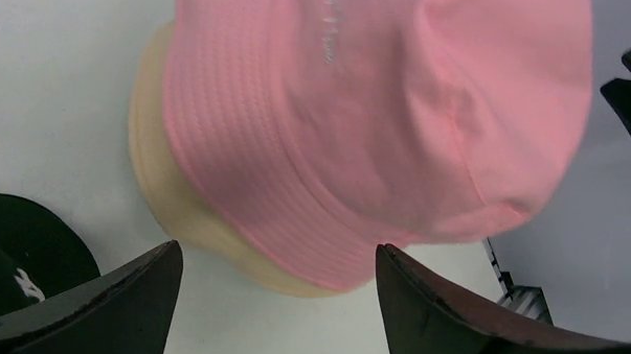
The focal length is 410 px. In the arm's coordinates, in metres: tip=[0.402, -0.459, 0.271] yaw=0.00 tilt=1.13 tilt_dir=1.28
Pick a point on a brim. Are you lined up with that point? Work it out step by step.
Brim: at (183, 213)
Going straight down, the gripper lands at: (143, 259)
Error right in the picture ≈ 0.002 m
Error up in the picture ≈ 0.029 m
Picture right, in the arm's axes = (cos(yaw), sin(yaw)) = (cos(0.00), sin(0.00)) = (1.000, 0.000)
Picture up, in the arm's axes = (-sin(yaw), cos(yaw)) = (0.000, 1.000)
Move = error right × picture right + error up × picture up = 0.002 × (1.000, 0.000) + 0.029 × (0.000, 1.000) = (0.002, 0.029) m
Target = tip + move = (0.402, -0.459) + (0.002, 0.029) = (0.404, -0.430) m
Distance to move = √(0.002² + 0.029²) = 0.029 m
Lined up (within 0.02 m)? 0.029 ≥ 0.02, so no
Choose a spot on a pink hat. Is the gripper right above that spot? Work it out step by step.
Pink hat: at (366, 97)
Going straight down, the gripper lands at: (143, 259)
Error right in the picture ≈ 0.043 m
Error up in the picture ≈ 0.068 m
Picture right, in the arm's axes = (cos(yaw), sin(yaw)) = (cos(0.00), sin(0.00)) = (1.000, 0.000)
Picture up, in the arm's axes = (-sin(yaw), cos(yaw)) = (0.000, 1.000)
Move = error right × picture right + error up × picture up = 0.043 × (1.000, 0.000) + 0.068 × (0.000, 1.000) = (0.043, 0.068) m
Target = tip + move = (0.402, -0.459) + (0.043, 0.068) = (0.445, -0.391) m
Distance to move = √(0.043² + 0.068²) = 0.080 m
Lined up (within 0.02 m)? 0.080 ≥ 0.02, so no
